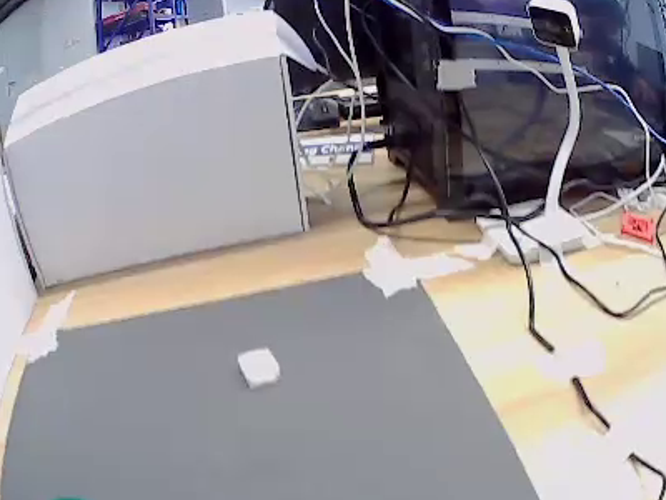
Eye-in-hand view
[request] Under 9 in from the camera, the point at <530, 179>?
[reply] no
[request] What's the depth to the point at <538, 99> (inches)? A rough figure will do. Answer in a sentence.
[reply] The range from the camera to the point at <538, 99> is 17 in.
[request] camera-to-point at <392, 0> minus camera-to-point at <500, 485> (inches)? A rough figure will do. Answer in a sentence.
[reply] With the point at <500, 485> set to zero depth, the point at <392, 0> sits at 6 in.
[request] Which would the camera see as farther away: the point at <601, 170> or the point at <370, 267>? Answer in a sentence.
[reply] Looking at the point at <601, 170> and the point at <370, 267>, the one further back is the point at <601, 170>.
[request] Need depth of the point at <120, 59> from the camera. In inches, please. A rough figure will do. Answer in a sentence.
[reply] The point at <120, 59> lies at roughly 16 in from the camera.
